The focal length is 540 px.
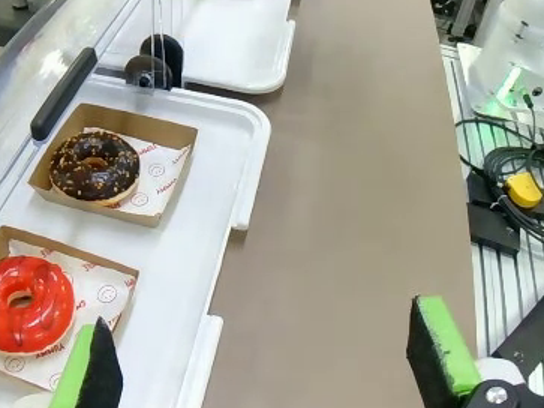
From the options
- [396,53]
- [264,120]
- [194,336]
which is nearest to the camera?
[194,336]

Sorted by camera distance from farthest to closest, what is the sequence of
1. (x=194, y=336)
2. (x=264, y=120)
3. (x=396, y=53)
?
(x=396, y=53) → (x=264, y=120) → (x=194, y=336)

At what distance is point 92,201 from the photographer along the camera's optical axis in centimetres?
51.6

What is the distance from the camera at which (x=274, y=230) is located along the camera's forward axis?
0.59m

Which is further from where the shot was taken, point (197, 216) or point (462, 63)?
point (462, 63)

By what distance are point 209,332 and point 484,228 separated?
1.913ft

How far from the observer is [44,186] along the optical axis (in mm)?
518

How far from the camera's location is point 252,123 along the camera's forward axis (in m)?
0.65

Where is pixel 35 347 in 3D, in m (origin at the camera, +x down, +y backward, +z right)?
(0.119, -0.400, -0.188)

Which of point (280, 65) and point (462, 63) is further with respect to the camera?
point (462, 63)

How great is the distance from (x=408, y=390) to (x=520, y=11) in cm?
74.7

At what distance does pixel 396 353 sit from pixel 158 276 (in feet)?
0.80

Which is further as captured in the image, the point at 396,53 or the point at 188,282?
the point at 396,53

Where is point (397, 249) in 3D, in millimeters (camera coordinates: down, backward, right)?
(53, -617, 146)

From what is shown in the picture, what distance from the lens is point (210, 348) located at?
458 millimetres

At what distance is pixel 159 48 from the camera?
63.0cm

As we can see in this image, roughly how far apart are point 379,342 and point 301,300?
89mm

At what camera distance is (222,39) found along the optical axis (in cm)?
80.9

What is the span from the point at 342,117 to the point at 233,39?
212 millimetres

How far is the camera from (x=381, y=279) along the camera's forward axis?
1.909 ft

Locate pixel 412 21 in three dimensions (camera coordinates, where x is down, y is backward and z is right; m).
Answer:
(-0.368, -1.057, 0.298)

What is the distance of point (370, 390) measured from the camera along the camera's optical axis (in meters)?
0.48

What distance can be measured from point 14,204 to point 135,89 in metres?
0.24
